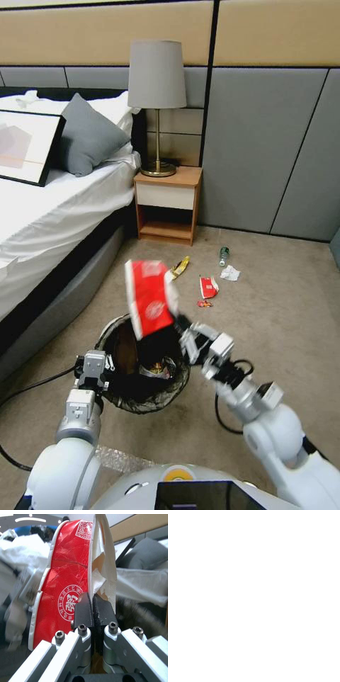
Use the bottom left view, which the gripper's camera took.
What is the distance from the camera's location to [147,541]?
3.465 ft

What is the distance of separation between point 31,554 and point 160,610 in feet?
3.544

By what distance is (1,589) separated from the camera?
0.422m

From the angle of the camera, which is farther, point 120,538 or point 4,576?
point 120,538

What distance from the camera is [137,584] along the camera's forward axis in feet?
2.644

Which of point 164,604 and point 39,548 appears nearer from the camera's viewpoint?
point 39,548

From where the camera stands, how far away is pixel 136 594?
2.643ft

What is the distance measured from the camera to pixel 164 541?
1124 millimetres

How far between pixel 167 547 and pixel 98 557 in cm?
108.2

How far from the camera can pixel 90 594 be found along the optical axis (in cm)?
13.8

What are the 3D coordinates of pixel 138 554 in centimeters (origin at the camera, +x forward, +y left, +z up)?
(102.5, -49.2, 29.2)

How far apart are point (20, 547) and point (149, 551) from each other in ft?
3.220

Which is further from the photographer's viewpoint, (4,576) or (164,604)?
(164,604)

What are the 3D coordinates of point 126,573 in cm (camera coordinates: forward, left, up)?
(75.9, -28.0, 12.4)

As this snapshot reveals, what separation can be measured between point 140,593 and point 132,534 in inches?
41.21

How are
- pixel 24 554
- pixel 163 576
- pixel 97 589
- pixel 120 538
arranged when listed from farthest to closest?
pixel 120 538, pixel 163 576, pixel 24 554, pixel 97 589

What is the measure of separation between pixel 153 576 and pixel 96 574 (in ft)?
2.962

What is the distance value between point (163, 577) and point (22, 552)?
103.4 cm

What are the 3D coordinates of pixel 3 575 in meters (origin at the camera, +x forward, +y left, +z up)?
(0.410, 0.304, 0.065)

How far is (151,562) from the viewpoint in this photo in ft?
3.113

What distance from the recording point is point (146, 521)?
4.666ft

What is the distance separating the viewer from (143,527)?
1.453 meters

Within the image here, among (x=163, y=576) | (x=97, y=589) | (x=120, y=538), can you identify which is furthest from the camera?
(x=120, y=538)
